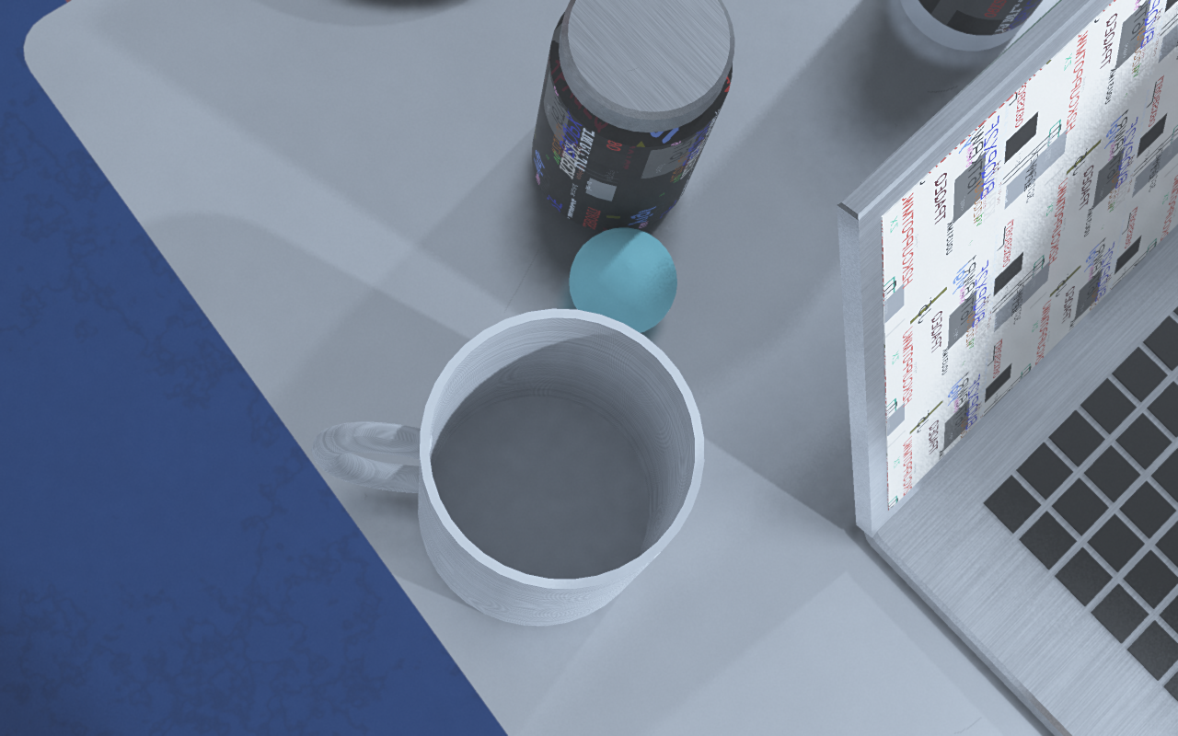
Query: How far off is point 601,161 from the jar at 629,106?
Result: about 0.041 metres
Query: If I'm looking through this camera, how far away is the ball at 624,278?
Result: about 0.630 metres
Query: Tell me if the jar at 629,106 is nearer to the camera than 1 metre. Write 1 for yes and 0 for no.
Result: 1
